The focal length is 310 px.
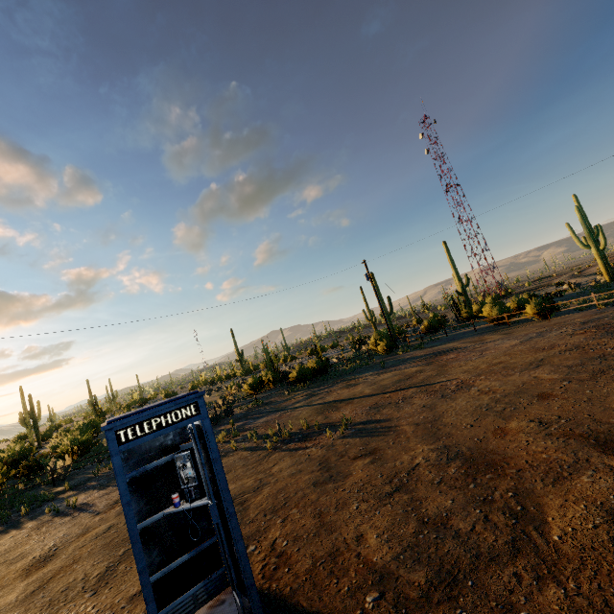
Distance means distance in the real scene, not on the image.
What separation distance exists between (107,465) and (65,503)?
3.37 m

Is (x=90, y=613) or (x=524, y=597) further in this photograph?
(x=90, y=613)

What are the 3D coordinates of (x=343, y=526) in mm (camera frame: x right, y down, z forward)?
(575, 3411, 4777)

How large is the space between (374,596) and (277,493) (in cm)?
363

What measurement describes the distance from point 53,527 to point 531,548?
1181 centimetres

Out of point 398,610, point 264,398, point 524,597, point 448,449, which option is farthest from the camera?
point 264,398

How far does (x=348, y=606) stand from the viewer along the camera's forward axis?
3.35 m

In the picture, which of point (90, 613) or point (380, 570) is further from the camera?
point (90, 613)

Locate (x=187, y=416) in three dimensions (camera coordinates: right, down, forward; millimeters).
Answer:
(-1337, 1229, 3436)

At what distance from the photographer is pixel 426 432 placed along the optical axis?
7414 mm

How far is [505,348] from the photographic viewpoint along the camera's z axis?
13.4 metres

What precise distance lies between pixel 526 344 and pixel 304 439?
10.1 metres

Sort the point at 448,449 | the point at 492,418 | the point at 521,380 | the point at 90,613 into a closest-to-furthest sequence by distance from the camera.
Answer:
1. the point at 90,613
2. the point at 448,449
3. the point at 492,418
4. the point at 521,380

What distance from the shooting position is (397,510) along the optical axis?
4.72 meters

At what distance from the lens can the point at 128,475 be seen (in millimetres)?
3768

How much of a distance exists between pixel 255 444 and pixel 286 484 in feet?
14.9

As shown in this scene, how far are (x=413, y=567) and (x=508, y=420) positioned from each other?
4377 mm

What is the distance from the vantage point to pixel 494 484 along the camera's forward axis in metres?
4.62

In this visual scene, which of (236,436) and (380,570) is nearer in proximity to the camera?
(380,570)

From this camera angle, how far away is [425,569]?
349 cm

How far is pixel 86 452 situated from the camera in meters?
19.1

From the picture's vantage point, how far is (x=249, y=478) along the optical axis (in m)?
8.02

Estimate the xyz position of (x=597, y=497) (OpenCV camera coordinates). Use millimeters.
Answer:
(3543, 2325, 3748)
